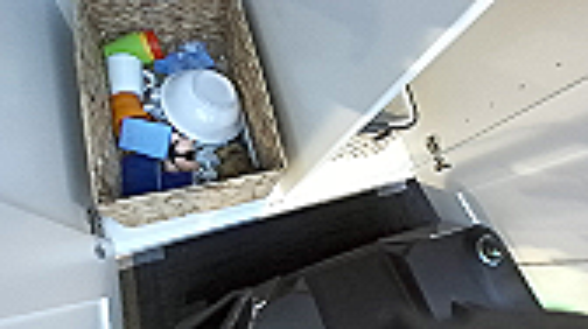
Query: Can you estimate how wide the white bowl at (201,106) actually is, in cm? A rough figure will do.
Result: About 15 cm across.
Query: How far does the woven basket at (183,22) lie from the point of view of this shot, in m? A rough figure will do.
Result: I'd say 0.71 m.
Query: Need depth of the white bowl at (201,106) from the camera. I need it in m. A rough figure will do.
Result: It's roughly 0.63 m from the lens.
